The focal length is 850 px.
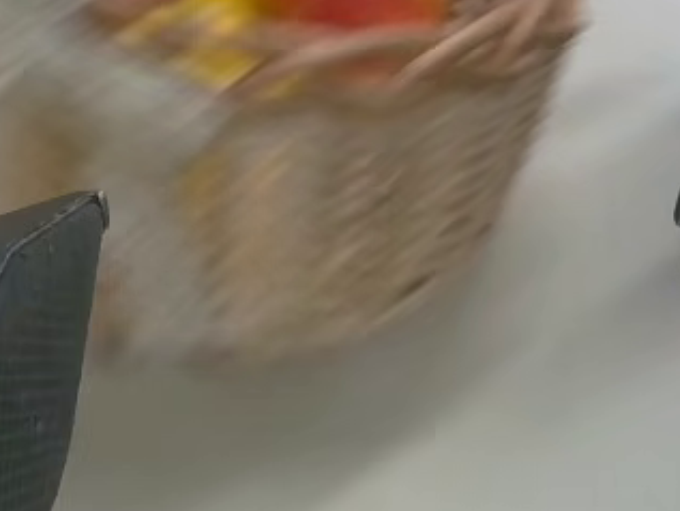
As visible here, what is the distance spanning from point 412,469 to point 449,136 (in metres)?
0.094

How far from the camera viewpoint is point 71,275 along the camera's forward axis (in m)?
0.090

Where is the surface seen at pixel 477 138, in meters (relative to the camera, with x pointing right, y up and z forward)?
(0.033, 0.029, 0.205)

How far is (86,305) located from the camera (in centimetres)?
9.5

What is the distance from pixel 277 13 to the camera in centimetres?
25.9

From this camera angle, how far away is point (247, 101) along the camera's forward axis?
0.160 metres

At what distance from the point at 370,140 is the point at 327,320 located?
0.198 feet

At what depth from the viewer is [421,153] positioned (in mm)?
188

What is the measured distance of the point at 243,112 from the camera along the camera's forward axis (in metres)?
0.161

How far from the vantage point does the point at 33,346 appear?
0.251ft

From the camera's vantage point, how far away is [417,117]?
0.178 meters

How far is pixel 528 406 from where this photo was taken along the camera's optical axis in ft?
0.834

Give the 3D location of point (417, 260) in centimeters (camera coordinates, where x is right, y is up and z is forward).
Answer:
(2.0, -0.1, 22.2)

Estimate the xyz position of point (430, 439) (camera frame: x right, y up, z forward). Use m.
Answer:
(0.024, -0.050, 0.241)
